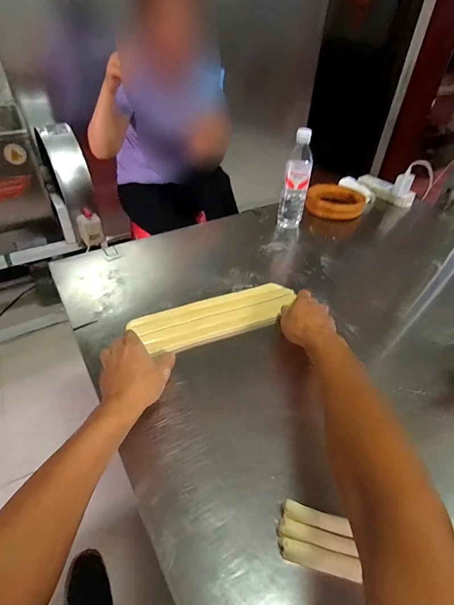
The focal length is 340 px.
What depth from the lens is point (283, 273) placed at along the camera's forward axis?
98.3 centimetres

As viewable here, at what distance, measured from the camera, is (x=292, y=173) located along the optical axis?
2.677ft

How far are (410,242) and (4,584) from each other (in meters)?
1.284

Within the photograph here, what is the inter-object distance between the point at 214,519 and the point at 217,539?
0.061 feet

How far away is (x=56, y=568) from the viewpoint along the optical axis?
11.95 inches

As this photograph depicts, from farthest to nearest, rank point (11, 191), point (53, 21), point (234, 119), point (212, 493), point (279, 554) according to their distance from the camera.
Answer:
point (234, 119) → point (53, 21) → point (11, 191) → point (212, 493) → point (279, 554)

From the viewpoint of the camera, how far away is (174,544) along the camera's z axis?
0.366m

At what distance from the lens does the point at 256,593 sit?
33.8 cm

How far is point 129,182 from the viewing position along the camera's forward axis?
4.761 ft

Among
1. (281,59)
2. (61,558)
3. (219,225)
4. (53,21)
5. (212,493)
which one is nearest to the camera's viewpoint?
(61,558)

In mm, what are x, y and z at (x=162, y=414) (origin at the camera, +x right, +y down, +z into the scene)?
(-91, 160, 483)

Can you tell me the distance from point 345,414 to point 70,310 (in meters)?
0.511

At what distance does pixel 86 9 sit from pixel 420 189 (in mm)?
2060

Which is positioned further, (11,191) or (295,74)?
(295,74)

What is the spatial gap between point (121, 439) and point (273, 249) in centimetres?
57.8

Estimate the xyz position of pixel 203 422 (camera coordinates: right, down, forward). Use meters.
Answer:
(-0.033, 0.170, 0.478)

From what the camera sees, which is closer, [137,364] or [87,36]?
[137,364]

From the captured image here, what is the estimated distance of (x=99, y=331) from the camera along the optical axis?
24.40 inches

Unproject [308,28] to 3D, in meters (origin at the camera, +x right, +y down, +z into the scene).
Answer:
(0.532, -1.788, 2.211)

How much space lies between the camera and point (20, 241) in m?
1.920

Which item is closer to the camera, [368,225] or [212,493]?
[212,493]

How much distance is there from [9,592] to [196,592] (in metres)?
0.171

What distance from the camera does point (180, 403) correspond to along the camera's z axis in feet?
1.656
